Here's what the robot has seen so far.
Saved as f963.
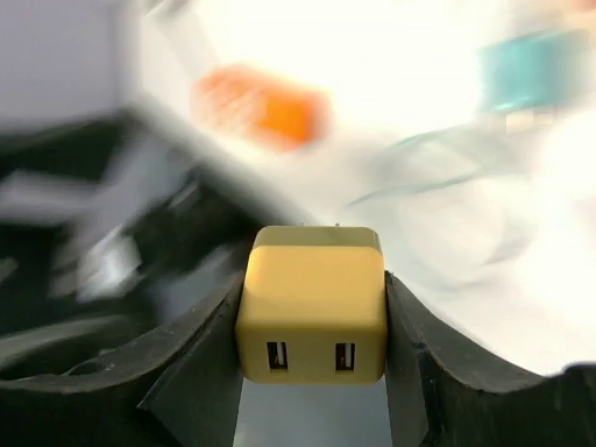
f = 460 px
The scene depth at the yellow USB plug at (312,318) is 11.9 cm.
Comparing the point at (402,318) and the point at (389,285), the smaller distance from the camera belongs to the point at (402,318).
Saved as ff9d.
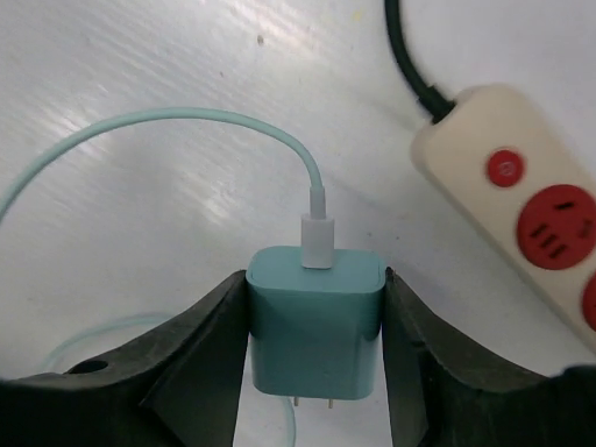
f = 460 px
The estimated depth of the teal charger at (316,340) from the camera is 13.8 cm.
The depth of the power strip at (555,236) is 18.0 cm.
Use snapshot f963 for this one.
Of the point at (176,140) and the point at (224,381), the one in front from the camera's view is the point at (224,381).
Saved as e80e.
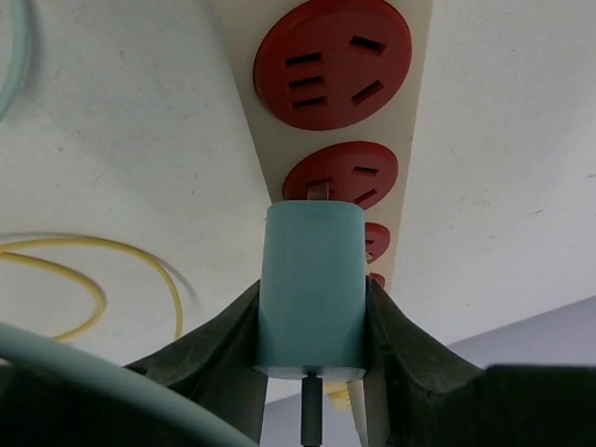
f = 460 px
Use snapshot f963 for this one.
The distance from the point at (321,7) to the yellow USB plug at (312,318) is 35.6 cm.
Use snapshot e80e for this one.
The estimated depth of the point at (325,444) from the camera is 56.5 cm.
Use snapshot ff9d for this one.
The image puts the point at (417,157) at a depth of 19.0 cm.
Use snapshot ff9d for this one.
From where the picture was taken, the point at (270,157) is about 21.3 cm away.
